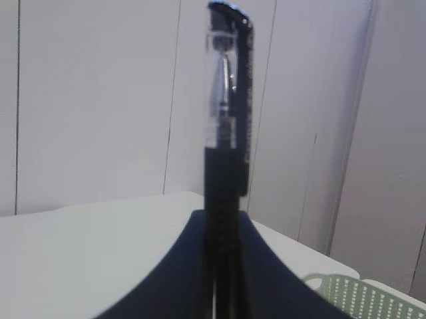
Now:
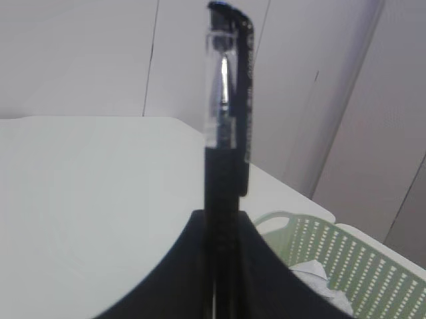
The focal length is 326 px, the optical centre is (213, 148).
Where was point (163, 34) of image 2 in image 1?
[177, 120]
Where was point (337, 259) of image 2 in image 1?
[370, 313]
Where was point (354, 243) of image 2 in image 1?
[383, 296]
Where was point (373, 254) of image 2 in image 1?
[401, 304]
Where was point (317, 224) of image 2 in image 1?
[346, 281]
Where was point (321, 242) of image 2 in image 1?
[353, 298]
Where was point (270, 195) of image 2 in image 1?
[295, 258]
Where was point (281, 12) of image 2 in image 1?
[275, 89]
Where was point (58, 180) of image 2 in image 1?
[104, 265]
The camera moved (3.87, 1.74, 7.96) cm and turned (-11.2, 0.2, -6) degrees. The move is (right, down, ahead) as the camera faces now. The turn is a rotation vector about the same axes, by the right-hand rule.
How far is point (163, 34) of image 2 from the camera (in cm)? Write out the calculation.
In image 1: (177, 120)
Lens distortion: small
Without the rotation = (177, 120) rotated by (11.2, -0.2, 6) degrees = (181, 50)
Disparity in x = 181 − 163 = 18 px
Pixels from centre = 181 − 213 = -32 px
Depth = (focal length × move right − pixels from centre × move ahead) / disparity = (326 × 3.87 − (-32) × 7.96) / 18 = (1261.62 − (-254.72)) / 18 = 1516.34 / 18 = 84.2 cm
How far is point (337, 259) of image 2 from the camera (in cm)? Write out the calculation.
In image 1: (370, 313)
Lens distortion: small
Without the rotation = (370, 313) rotated by (11.2, -0.2, 6) degrees = (343, 253)
Disparity in x = 343 − 337 = 6 px, too small to triangulate
Depth by eye ≈ 38.7 cm
